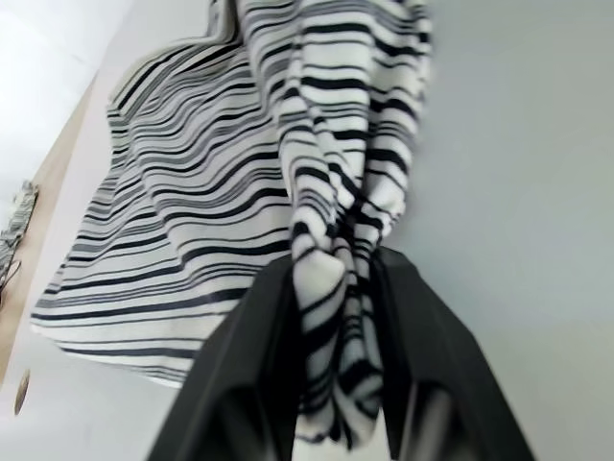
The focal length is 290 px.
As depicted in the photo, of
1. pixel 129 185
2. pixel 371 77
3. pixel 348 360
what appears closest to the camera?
pixel 348 360

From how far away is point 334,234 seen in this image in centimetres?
7.9

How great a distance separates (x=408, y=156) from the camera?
93mm

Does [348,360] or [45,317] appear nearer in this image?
[348,360]

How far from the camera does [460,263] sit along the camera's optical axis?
0.084 metres

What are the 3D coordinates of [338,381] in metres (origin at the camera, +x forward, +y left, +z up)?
(0.068, -0.004, -0.032)

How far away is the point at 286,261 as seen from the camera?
74mm

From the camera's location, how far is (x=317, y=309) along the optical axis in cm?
6.7

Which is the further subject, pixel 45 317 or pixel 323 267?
pixel 45 317

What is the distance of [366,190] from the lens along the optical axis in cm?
8.9

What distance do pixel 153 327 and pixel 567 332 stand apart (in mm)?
153

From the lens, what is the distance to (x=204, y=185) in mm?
139

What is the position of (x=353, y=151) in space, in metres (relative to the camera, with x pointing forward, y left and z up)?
(0.090, -0.011, 0.029)

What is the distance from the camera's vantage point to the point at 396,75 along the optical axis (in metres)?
0.099

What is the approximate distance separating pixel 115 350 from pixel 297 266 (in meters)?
0.137

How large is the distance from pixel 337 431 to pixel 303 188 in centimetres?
6.1

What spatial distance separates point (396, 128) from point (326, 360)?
74mm

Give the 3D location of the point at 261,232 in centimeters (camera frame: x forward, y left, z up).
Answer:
(10.8, 2.2, 0.5)

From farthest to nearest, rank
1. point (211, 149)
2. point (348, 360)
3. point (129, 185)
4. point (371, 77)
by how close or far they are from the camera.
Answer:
point (129, 185) > point (211, 149) > point (371, 77) > point (348, 360)

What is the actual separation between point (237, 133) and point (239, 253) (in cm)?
6.2

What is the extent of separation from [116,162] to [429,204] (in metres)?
0.249

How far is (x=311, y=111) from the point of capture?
9.4 centimetres

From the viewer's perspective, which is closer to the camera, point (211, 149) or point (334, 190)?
point (334, 190)
